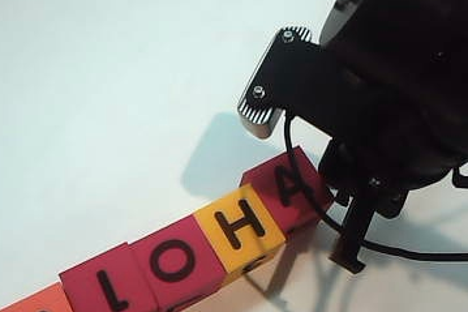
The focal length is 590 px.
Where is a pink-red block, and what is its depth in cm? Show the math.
Location: (180, 264)
Edge pixels: (159, 231), (194, 302)
Size in pixels = √((194 − 159)² + (302 − 231)²) = 79 px
Actual size ≈ 5.4 cm
Depth = focal length × actual size / size in pixels = 590 × 5.4 / 79 = 40.3 cm
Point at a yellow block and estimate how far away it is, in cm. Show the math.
Location: (237, 225)
Edge pixels: (221, 199), (257, 265)
Size in pixels = √((257 − 221)² + (265 − 199)²) = 75 px
Actual size ≈ 5.4 cm
Depth = focal length × actual size / size in pixels = 590 × 5.4 / 75 = 42.5 cm
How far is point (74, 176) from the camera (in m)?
0.481
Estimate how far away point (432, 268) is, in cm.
47.4
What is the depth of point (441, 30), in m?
0.252
